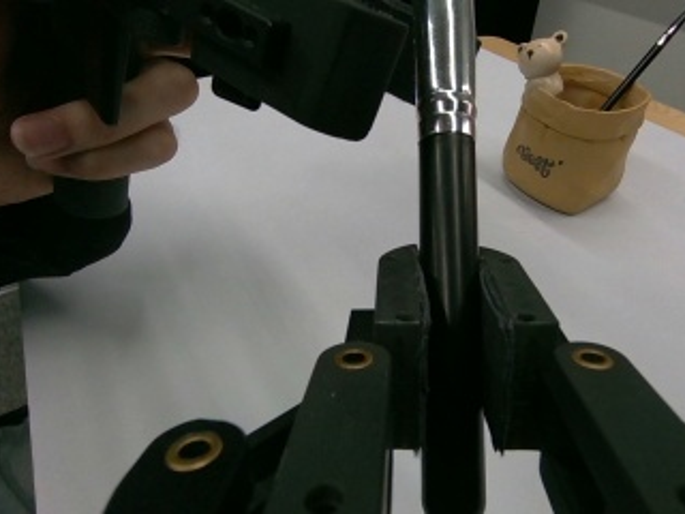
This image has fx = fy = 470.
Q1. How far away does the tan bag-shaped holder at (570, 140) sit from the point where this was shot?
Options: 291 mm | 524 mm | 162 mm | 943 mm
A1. 291 mm

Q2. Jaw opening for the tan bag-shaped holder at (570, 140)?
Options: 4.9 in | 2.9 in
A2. 2.9 in

